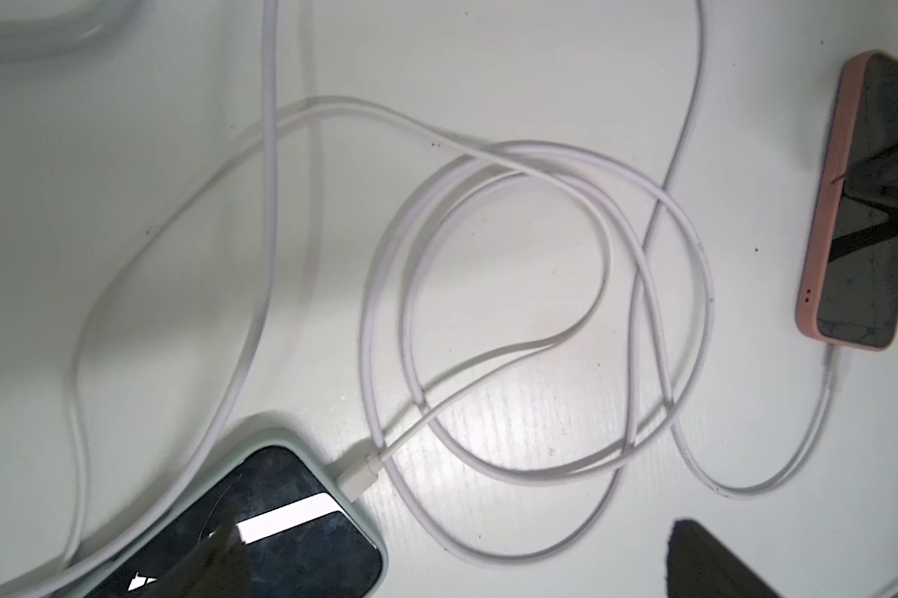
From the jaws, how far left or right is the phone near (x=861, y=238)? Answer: 8.2 in right.
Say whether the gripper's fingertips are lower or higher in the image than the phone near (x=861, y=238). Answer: Lower.
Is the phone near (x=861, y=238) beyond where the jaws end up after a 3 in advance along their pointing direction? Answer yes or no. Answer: yes
